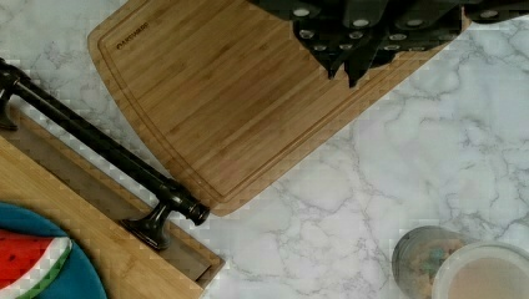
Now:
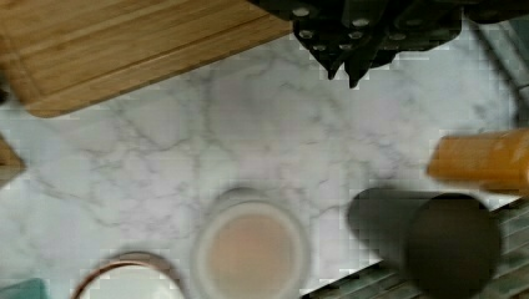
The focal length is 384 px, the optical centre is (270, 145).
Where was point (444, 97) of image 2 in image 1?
out of view
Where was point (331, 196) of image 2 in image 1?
[507, 211]
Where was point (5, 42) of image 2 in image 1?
[179, 162]
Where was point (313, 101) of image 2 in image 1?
[457, 125]
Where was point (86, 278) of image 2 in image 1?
out of view
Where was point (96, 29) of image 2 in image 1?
[249, 127]
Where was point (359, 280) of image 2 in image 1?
out of view
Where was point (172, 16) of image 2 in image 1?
[308, 95]
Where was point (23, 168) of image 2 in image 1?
[222, 264]
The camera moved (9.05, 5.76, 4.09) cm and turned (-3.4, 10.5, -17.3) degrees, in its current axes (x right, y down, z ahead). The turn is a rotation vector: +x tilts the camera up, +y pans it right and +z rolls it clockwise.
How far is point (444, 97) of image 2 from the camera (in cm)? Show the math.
In image 1: out of view, so can't triangulate
Estimated depth ≈ 49.1 cm
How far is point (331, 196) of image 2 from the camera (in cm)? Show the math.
In image 1: (507, 211)
Lens distortion: small
With the camera's turn undone = (507, 211) rotated by (3.4, -10.5, 17.3) degrees = (394, 235)
Disparity in x = 394 − 331 = 63 px
Pixels from centre = 394 − 270 = 124 px
Depth = (focal length × move right − pixels from centre × move ahead) / disparity = (384 × 9.05 − 124 × 4.09) / 63 = (3475.2 − 507.16) / 63 = 2968.04 / 63 = 47.1 cm
